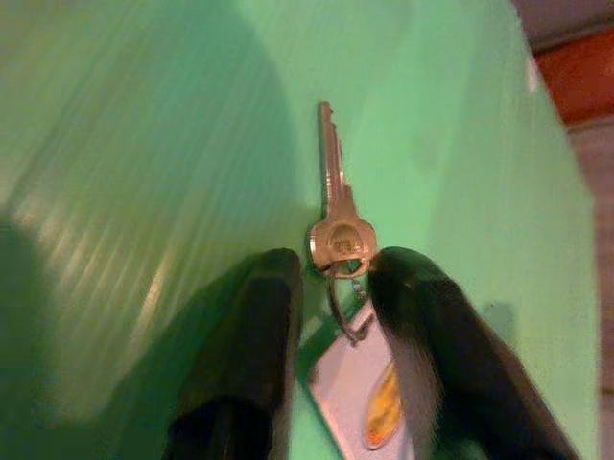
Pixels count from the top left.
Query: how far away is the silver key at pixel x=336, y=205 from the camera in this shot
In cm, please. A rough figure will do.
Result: 12 centimeters
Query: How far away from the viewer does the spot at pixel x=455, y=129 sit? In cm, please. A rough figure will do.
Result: 21 centimeters
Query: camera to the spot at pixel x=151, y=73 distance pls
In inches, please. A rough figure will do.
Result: 3 inches
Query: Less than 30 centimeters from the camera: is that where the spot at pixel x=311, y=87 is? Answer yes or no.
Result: yes
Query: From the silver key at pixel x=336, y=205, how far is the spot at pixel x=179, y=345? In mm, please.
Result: 63 millimeters
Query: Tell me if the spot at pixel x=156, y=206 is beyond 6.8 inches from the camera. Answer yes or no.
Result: no
